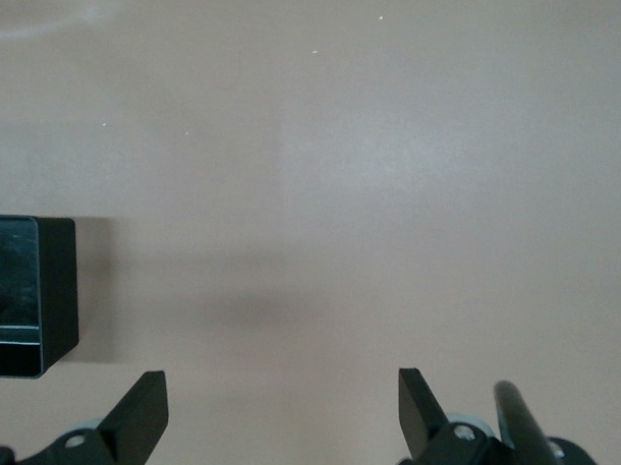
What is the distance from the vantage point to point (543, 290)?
0.632 m

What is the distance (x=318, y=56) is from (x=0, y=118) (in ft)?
1.742

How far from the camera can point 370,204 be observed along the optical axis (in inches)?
24.82

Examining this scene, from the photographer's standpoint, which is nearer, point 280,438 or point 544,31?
point 544,31

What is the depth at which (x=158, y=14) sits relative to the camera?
616 mm

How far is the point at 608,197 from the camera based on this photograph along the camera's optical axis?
0.614 m

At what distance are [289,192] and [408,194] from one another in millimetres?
190

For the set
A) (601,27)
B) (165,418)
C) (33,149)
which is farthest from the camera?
(33,149)

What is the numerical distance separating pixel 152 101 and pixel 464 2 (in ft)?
1.673

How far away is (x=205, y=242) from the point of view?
0.647 m

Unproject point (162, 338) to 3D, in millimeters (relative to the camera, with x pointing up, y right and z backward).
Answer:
(-180, -252, -666)

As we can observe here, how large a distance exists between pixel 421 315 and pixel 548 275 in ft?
0.693

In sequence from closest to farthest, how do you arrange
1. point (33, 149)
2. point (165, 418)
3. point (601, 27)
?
1. point (165, 418)
2. point (601, 27)
3. point (33, 149)

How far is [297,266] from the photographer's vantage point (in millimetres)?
644

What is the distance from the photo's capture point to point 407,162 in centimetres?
62.2

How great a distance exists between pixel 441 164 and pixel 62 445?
1.992 feet

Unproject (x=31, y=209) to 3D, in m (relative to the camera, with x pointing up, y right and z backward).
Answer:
(0.039, -0.469, -0.653)

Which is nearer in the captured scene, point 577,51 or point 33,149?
point 577,51

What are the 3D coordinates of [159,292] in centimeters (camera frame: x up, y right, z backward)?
(-10.1, -25.4, -65.8)

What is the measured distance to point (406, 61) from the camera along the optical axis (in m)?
0.607

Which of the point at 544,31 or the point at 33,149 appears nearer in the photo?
the point at 544,31

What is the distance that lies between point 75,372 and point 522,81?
34.64 inches

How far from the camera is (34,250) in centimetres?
64.7
